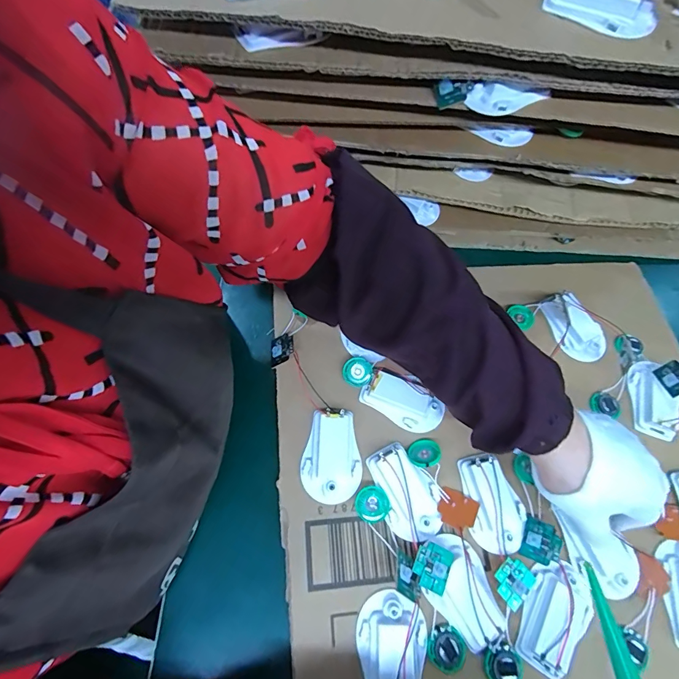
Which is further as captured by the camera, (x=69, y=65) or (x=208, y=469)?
(x=208, y=469)

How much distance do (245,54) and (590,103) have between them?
0.935 feet

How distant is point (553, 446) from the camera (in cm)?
26.7

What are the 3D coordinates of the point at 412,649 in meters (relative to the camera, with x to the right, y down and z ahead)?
(0.054, 0.228, 0.287)

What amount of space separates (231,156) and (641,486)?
334 mm

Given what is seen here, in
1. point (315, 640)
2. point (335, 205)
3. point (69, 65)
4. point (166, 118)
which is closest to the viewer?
point (69, 65)

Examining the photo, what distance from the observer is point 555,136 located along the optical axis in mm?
380

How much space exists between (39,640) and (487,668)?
11.58 inches

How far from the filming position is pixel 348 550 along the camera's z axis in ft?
1.063

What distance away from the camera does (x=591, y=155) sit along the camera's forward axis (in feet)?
1.216

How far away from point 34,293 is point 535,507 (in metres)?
0.391

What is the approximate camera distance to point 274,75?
1.004 ft

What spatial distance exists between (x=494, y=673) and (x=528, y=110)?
1.441ft

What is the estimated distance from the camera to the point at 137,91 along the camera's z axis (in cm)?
17.5

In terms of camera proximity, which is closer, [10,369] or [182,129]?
[10,369]

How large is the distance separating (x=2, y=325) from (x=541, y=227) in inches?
19.23

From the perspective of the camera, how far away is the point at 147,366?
22.1 centimetres

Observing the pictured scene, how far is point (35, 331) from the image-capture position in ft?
0.565

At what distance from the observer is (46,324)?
0.586 feet

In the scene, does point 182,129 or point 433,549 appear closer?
point 182,129

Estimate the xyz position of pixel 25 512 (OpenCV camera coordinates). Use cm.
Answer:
(-13.8, 7.6, 17.2)

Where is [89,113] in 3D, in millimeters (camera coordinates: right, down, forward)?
(-103, -93, 162)

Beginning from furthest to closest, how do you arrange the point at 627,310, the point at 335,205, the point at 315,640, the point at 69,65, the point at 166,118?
1. the point at 627,310
2. the point at 315,640
3. the point at 335,205
4. the point at 166,118
5. the point at 69,65
